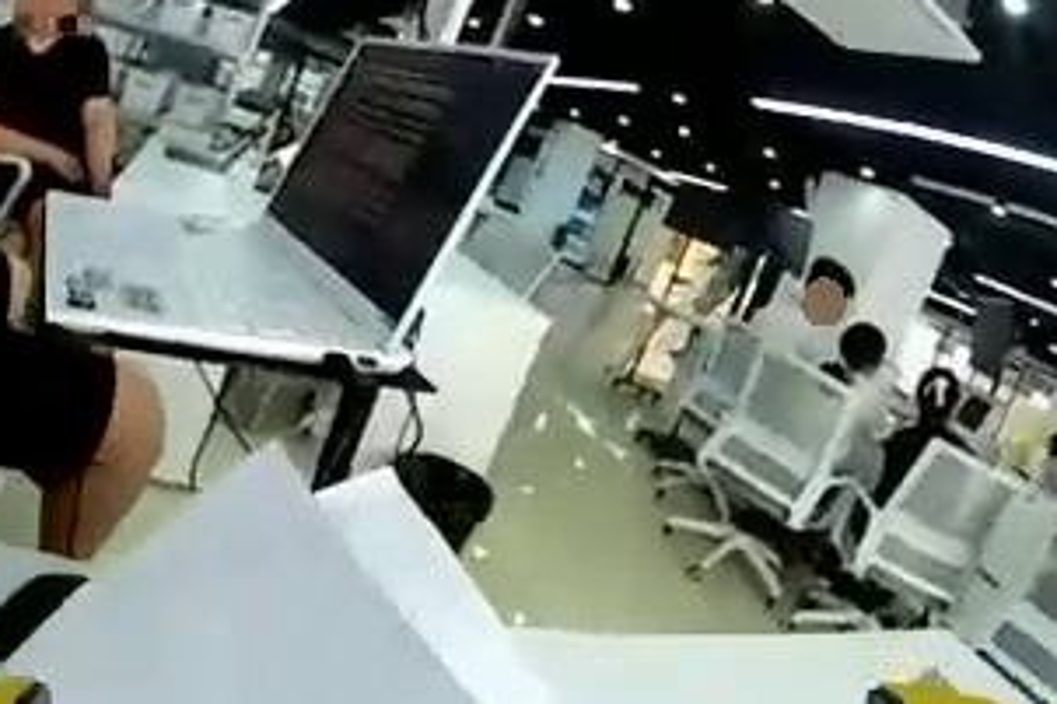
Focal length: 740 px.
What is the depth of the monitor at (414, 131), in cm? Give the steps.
True size ≈ 21.6 cm
Endpoints: (337, 268), (463, 46)
Apparent size = √((463 − 337)² + (268 − 46)²) = 255 px
Distance = focal length × true size / apparent size = 740 × 21.6 / 255 = 62.7 cm
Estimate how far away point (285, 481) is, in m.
0.161
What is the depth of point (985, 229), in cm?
464.2
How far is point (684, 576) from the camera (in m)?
2.639
